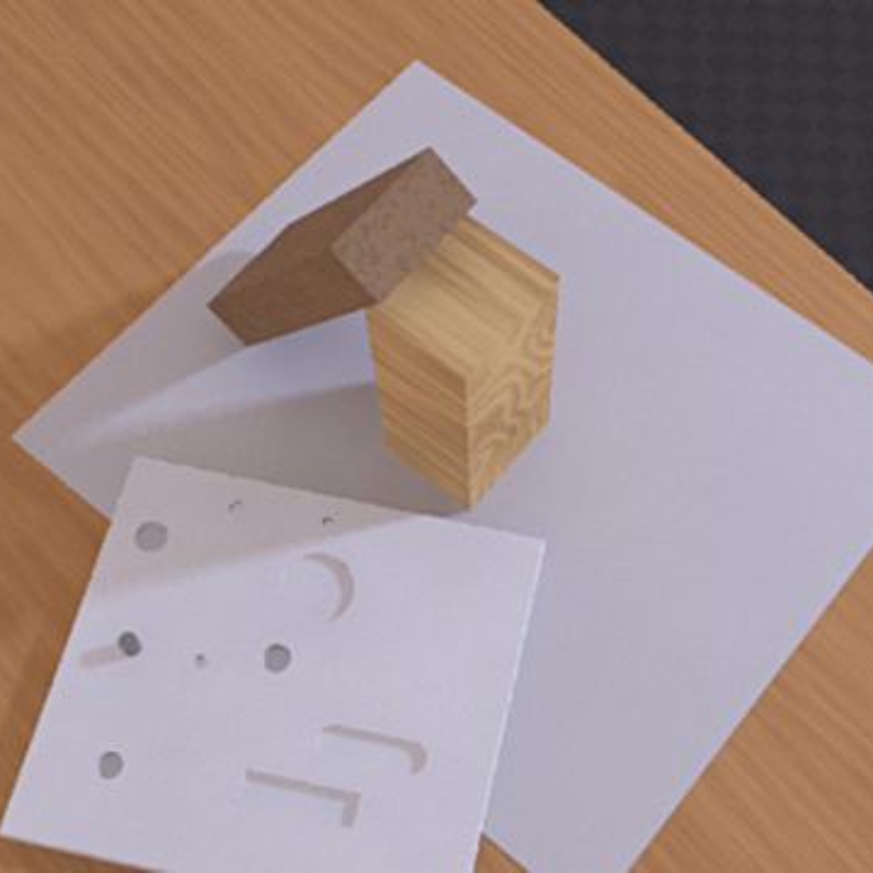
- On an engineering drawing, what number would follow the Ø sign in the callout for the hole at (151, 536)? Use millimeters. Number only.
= 13
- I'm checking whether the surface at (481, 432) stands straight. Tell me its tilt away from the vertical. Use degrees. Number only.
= 0
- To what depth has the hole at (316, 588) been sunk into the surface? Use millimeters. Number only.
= 3
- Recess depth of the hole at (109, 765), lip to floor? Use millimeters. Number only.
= 5
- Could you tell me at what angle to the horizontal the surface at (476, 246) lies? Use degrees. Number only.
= 0
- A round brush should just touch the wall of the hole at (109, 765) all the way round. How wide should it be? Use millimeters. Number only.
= 10
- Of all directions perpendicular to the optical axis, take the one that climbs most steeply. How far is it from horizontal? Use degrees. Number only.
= 26
